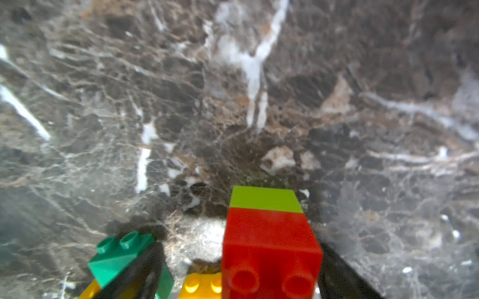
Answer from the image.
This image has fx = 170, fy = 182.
If you packed items into a bag while scanning the picture left to right, would the red brick at [269, 246] go in after the green sloped brick at [116, 255]? Answer in JSON. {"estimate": "yes"}
To slide the yellow brick at [202, 286] horizontally in the image until it touches the green sloped brick at [116, 255], which way does the yellow brick at [202, 286] move, left or right? Answer in JSON. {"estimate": "left"}
If you moved straight from the lens to each object at the same pace, which trip, to the green sloped brick at [116, 255] or the red brick at [269, 246], would be quicker? Answer in JSON. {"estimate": "the red brick"}
